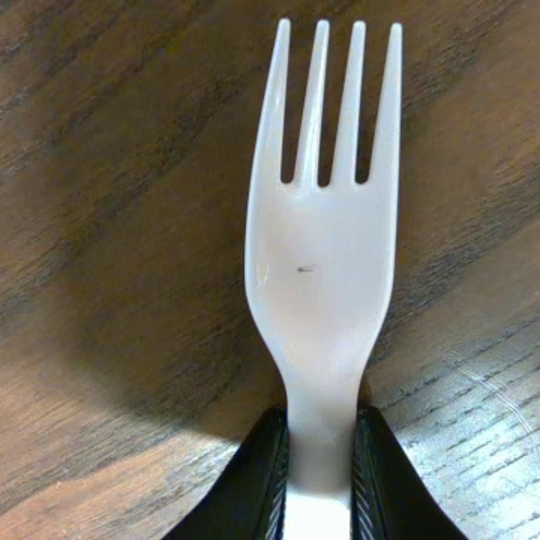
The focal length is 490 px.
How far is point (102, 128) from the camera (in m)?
0.082
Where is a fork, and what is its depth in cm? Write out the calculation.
Position in the image: (318, 239)
Edges: (244, 274), (390, 284)
Size in the image = √((390 − 244)² + (284 − 274)²) = 146 px
Real size ≈ 2.5 cm
Depth = focal length × real size / size in the image = 490 × 2.5 / 146 = 8.4 cm
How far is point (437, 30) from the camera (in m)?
0.077
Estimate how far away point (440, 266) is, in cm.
8.7
